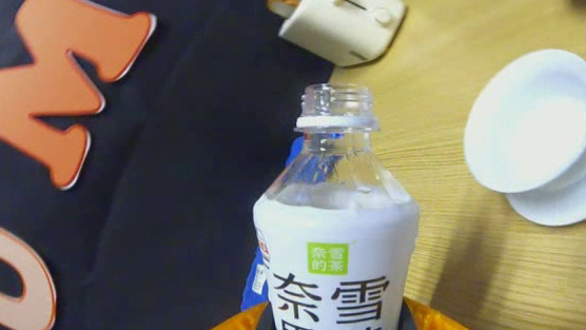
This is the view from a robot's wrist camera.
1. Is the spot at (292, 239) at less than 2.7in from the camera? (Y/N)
N
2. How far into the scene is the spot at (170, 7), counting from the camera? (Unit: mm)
639mm
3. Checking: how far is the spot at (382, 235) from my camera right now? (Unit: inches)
3.9in
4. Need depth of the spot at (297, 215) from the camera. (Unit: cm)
10.4cm
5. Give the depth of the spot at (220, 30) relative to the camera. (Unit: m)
0.678m
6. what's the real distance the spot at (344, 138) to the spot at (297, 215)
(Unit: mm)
36mm
